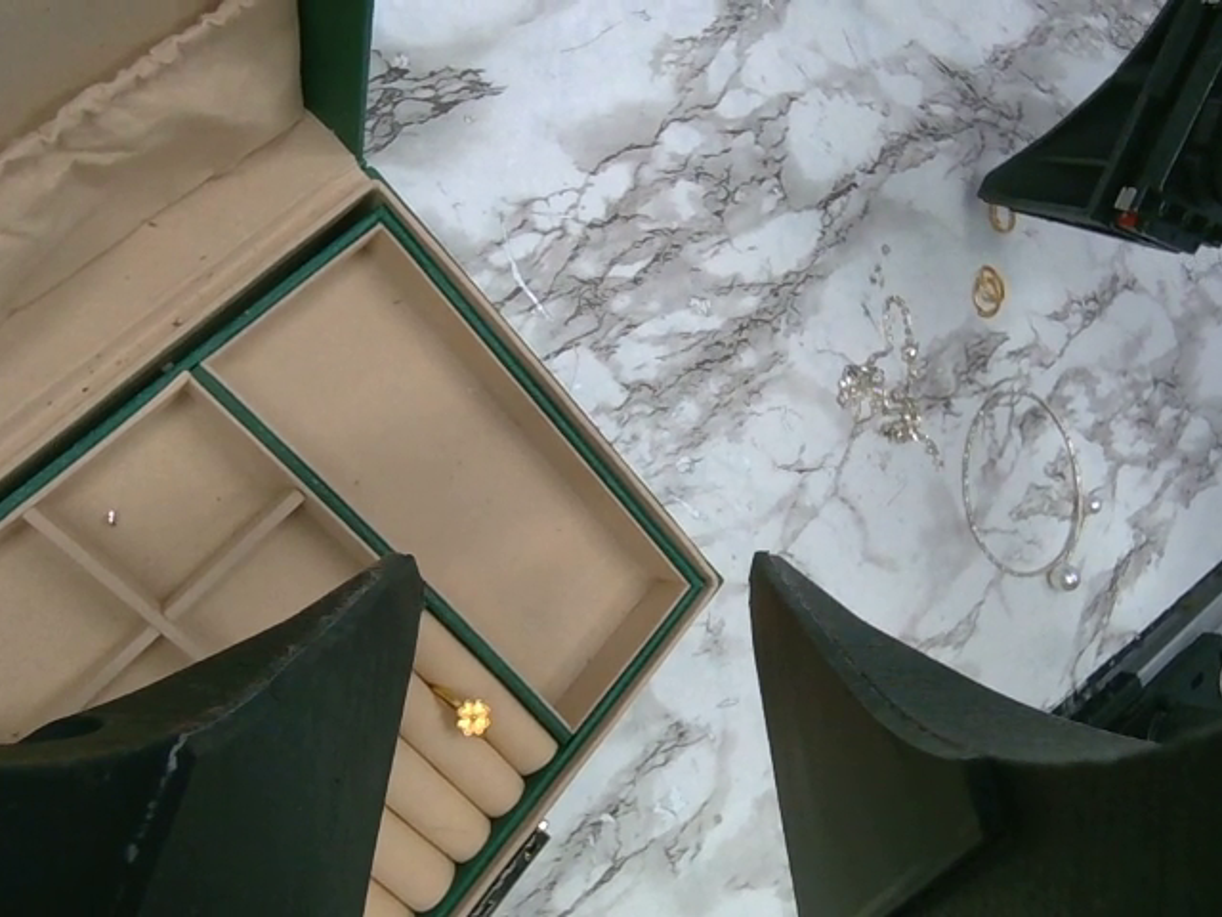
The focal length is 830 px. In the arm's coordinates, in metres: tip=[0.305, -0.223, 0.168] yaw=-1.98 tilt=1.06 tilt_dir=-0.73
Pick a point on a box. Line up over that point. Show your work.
Box: at (184, 392)
Going straight down, the gripper lands at: (374, 566)
Gap right in the image ≈ -0.062 m
Gap up in the image ≈ 0.045 m
Image right, in the arm's axes = (cos(yaw), sin(yaw)) = (cos(-1.98), sin(-1.98)) = (-0.398, -0.917)
Image up, in the arm's axes = (-sin(yaw), cos(yaw)) = (0.917, -0.398)
Move = gap right * image right + gap up * image up = -0.062 * (-0.398, -0.917) + 0.045 * (0.917, -0.398) = (0.066, 0.039) m
New position = tip + move = (0.305, -0.223) + (0.066, 0.039) = (0.371, -0.184) m
Length of the move = sqrt(0.066^2 + 0.039^2) = 0.077 m
Lined up before the move (within 0.02 m)? 0.077 >= 0.02, so no
